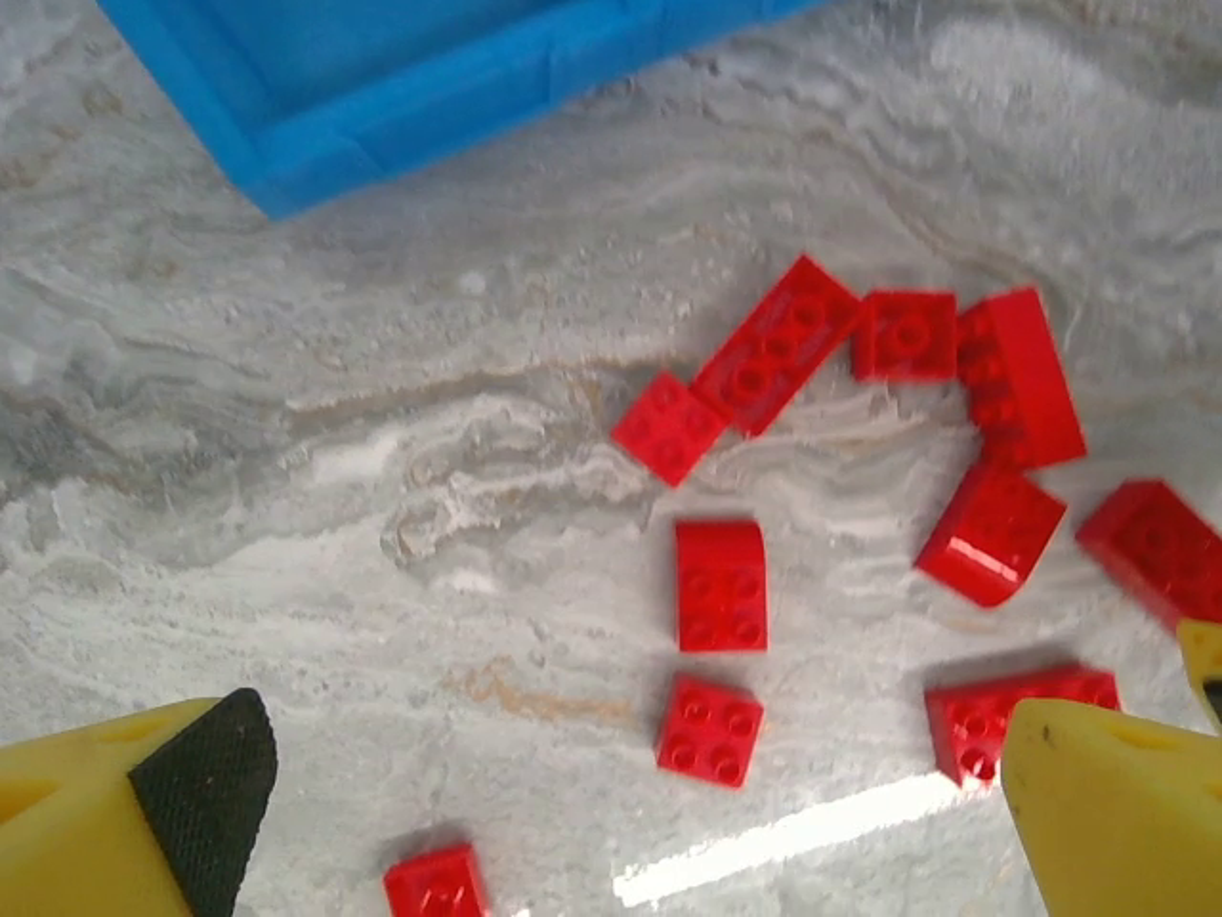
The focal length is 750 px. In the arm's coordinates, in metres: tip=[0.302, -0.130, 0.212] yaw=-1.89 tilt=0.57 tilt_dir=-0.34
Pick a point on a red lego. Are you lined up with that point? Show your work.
Red lego: pixel (804, 319)
Going straight down, the gripper lands at: (623, 613)
Gap right in the image ≈ 0.065 m
Gap up in the image ≈ 0.108 m
Image right, in the arm's axes = (cos(yaw), sin(yaw)) = (cos(-1.89), sin(-1.89)) = (-0.314, -0.949)
Image up, in the arm's axes = (-sin(yaw), cos(yaw)) = (0.949, -0.314)
Move = gap right × image right + gap up × image up = 0.065 × (-0.314, -0.949) + 0.108 × (0.949, -0.314) = (0.082, -0.096) m
New position = tip + move = (0.302, -0.130) + (0.082, -0.096) = (0.384, -0.226) m
Distance to move = √(0.082² + (-0.096)²) = 0.126 m
Lined up (within 0.02 m)? 0.126 ≥ 0.02, so no
